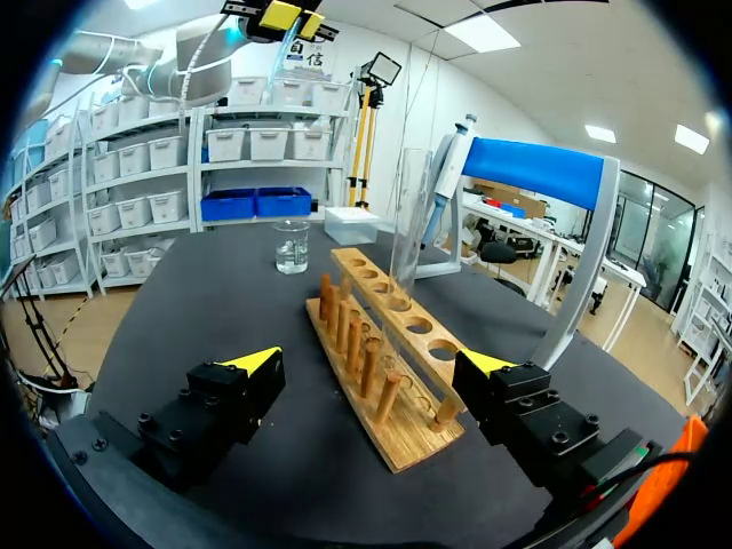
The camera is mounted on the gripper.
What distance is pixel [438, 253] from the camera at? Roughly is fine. 592 millimeters.
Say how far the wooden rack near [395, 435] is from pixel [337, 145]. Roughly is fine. 2283 millimeters.
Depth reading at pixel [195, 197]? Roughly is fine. 1353 millimeters.
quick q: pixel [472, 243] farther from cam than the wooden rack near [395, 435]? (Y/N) Y.
